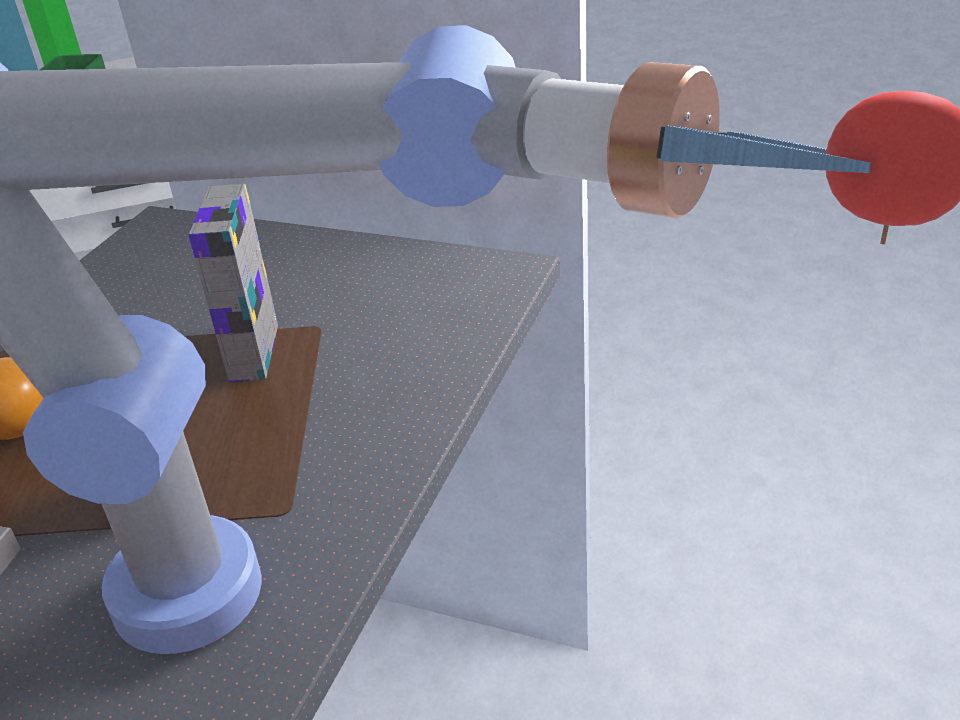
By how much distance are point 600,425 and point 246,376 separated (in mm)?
1218

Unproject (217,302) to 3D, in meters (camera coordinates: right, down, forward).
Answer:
(-0.243, -0.053, 0.933)

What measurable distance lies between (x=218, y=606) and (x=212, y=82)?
36.6 cm

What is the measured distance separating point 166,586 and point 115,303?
502mm

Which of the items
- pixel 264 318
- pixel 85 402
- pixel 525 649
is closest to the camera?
pixel 85 402

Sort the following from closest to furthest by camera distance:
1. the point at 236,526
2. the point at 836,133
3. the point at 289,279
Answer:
the point at 836,133 → the point at 236,526 → the point at 289,279

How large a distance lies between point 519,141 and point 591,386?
163.3 cm

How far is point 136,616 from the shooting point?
71.5cm

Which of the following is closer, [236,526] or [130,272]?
[236,526]

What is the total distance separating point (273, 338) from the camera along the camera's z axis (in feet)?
3.398

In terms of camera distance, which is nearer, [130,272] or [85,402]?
[85,402]

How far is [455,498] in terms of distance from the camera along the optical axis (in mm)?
1541

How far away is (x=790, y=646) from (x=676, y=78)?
1.306 metres

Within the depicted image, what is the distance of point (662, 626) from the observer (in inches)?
65.93

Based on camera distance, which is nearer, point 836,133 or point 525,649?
point 836,133

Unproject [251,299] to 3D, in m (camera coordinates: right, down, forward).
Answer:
(-0.216, -0.057, 0.953)

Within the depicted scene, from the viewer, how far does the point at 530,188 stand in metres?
1.175

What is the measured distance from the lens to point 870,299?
2396 mm

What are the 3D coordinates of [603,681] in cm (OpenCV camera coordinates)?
(19.6, 51.0, 159.7)

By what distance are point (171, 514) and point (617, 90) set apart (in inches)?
15.88

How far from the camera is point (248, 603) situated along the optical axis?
29.42 inches

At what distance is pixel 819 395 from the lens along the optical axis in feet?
6.971

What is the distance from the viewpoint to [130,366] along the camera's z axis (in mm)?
631
